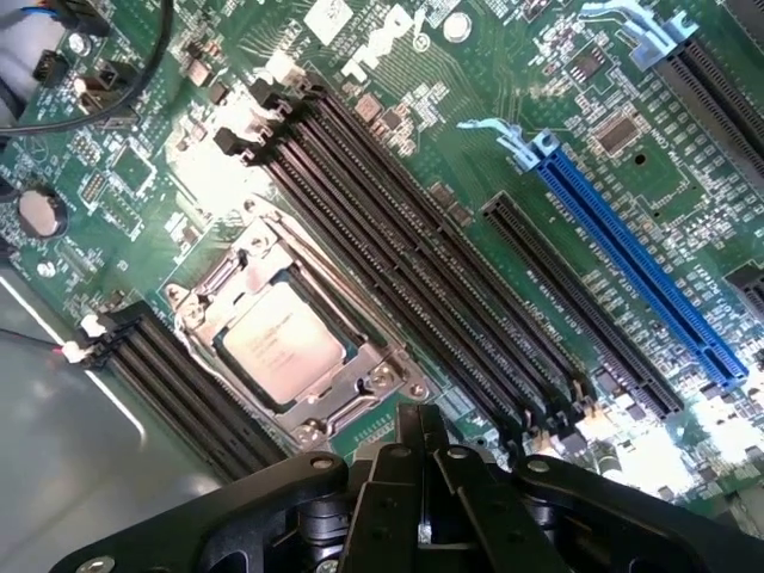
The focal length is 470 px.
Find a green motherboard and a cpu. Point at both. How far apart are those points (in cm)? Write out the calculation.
Green motherboard: pixel (394, 71), depth ≈ 15.0 cm
Cpu: pixel (282, 342), depth ≈ 18.5 cm
Gap across the image ≈ 10.0 cm
Depth gap = 18.5 − 15.0 = 3.5 cm
Straight-line distance = √(gap across the image² + depth gap²) = √(10.0² + 3.5²) = 10.6 cm
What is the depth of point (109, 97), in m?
0.171
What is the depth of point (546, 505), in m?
0.097
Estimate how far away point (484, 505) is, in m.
0.086
